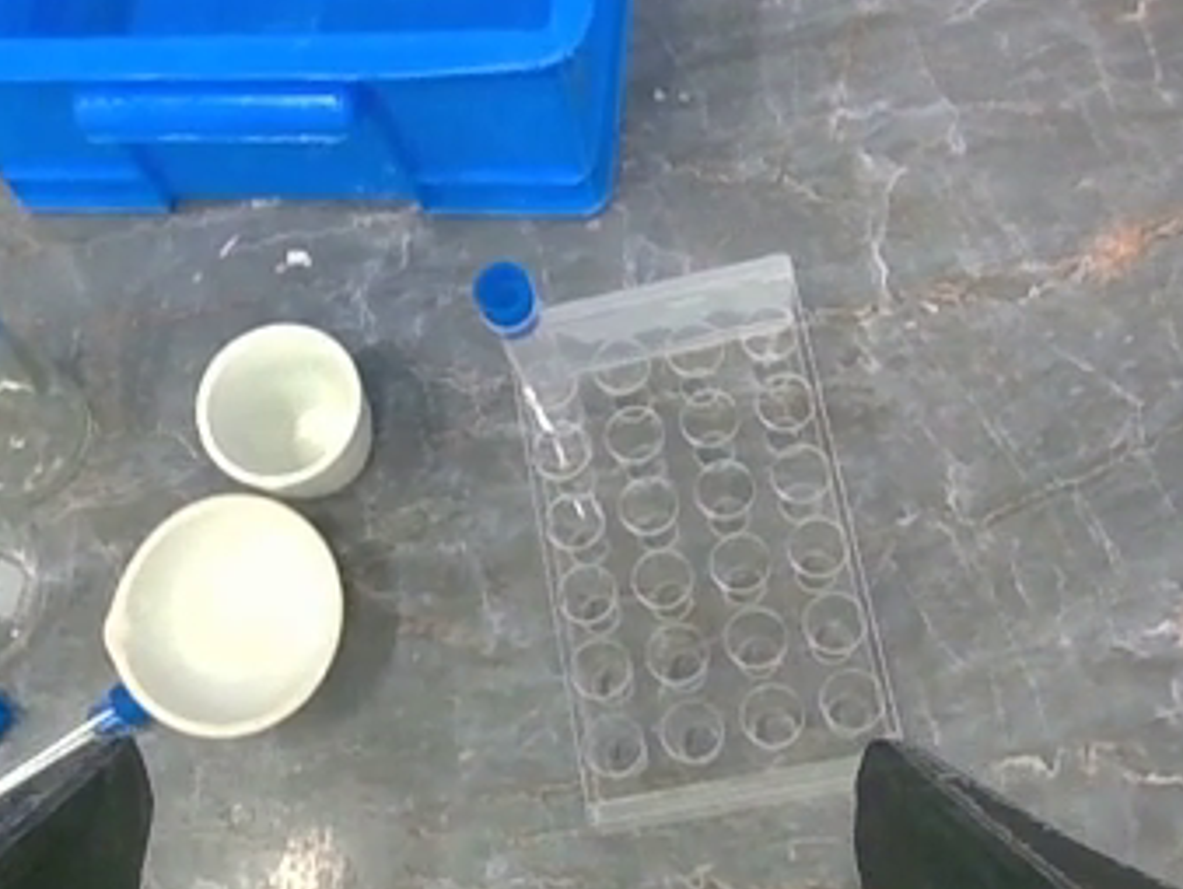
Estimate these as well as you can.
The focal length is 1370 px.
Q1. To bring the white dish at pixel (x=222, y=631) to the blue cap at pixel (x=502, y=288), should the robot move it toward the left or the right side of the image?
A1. right

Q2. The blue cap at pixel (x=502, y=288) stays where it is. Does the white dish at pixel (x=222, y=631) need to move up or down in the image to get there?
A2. up

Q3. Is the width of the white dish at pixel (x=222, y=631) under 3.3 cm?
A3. no

